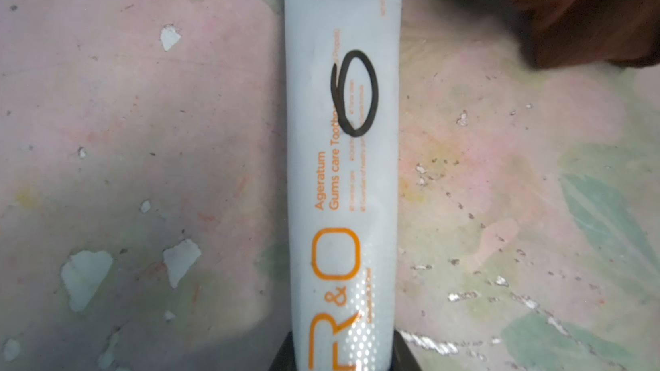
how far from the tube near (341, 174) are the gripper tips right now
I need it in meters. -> 0.051
